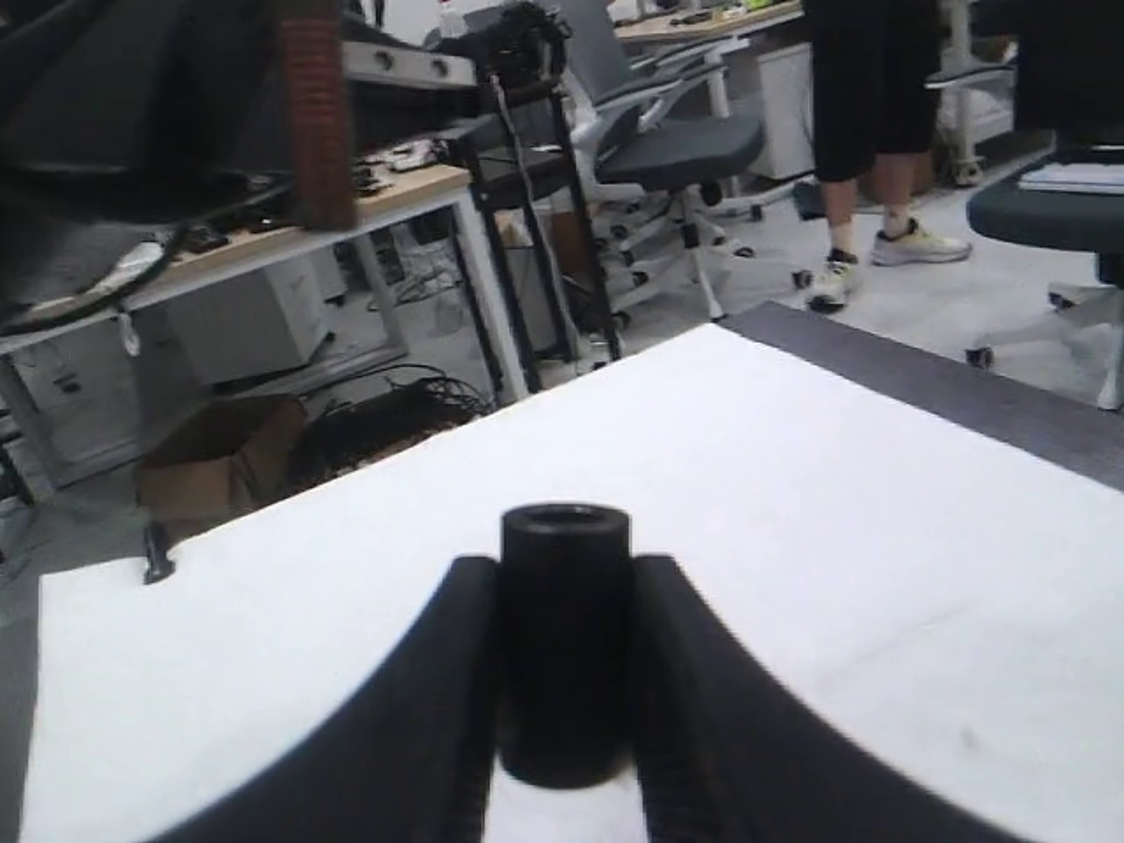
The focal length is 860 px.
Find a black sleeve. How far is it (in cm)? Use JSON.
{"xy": [566, 650], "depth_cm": 10.5}
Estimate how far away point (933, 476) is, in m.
0.533
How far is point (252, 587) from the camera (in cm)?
59.4
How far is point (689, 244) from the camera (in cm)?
269.1
